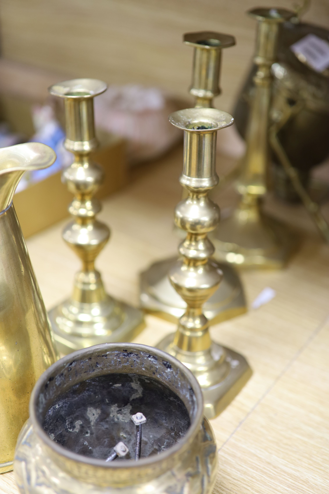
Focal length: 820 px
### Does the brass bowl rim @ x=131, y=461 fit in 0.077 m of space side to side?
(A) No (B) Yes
(A) No

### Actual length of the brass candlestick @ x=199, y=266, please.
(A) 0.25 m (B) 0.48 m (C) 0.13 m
(A) 0.25 m

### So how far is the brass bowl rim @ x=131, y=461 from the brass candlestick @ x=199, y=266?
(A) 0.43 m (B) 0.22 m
(B) 0.22 m

